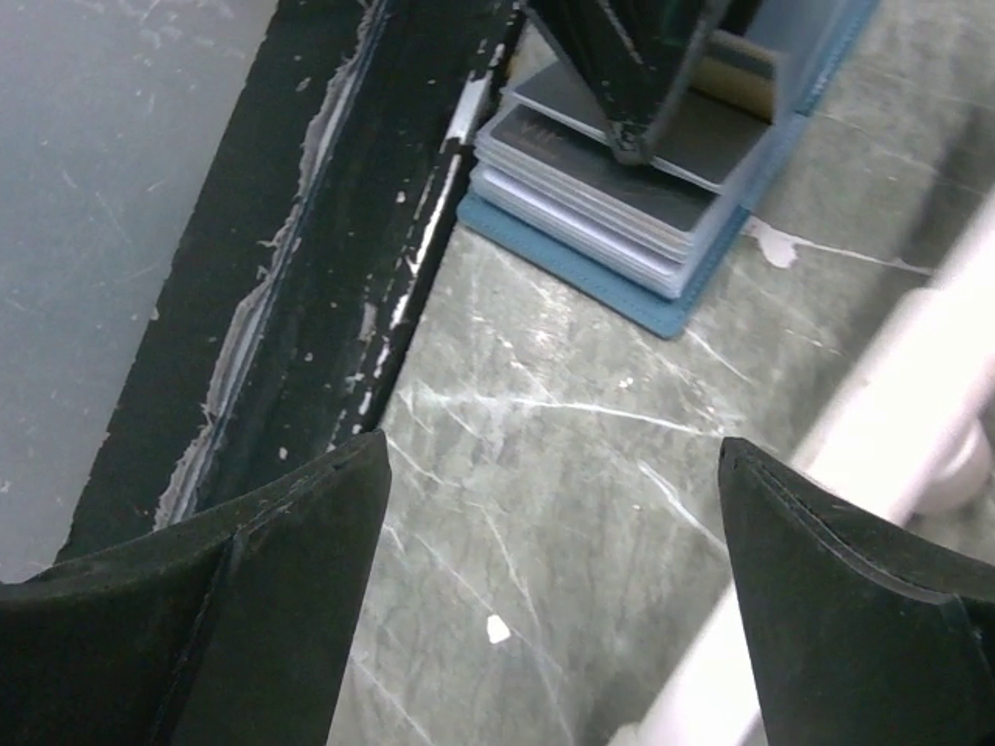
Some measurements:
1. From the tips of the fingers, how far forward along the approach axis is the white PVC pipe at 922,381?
3.0 cm.
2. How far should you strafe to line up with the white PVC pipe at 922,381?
Right by 9.7 cm.
